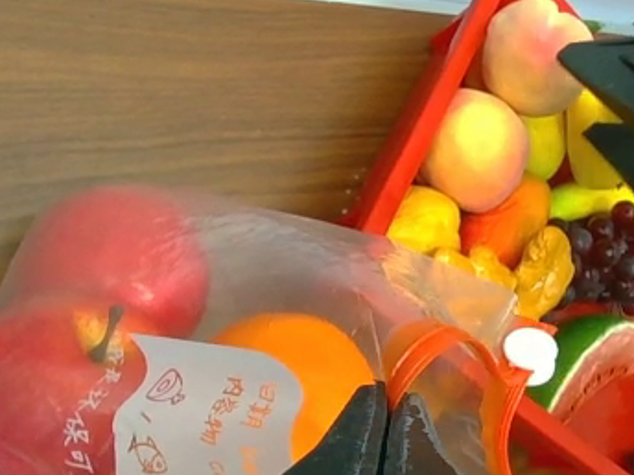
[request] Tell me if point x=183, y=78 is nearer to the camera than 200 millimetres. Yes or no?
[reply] No
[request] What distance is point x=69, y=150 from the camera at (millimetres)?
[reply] Looks like 388 millimetres.
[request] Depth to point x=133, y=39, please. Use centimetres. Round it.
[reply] Somewhere near 42 centimetres.
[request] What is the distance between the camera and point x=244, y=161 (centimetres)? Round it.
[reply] The camera is 44 centimetres from point x=244, y=161.
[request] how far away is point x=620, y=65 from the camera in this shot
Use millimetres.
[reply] Around 367 millimetres.
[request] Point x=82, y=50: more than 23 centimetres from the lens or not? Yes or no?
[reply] Yes
